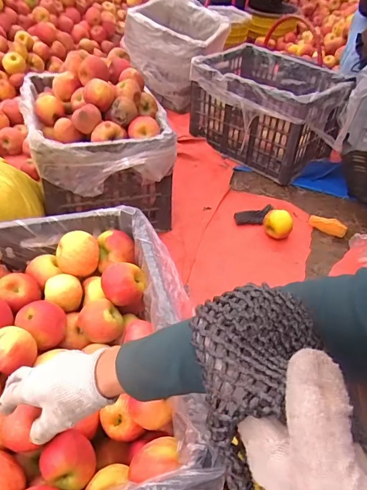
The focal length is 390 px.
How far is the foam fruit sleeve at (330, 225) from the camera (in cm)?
119.6
